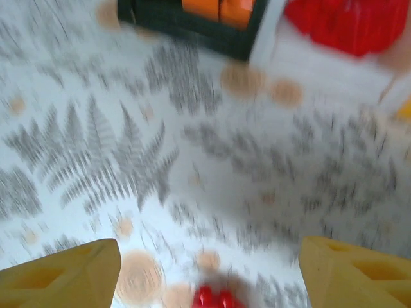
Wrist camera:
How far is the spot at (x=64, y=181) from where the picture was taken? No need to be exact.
216mm or so.
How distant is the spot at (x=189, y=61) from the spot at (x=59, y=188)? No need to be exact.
Best guess: 164mm.
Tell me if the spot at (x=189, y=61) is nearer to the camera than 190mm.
no
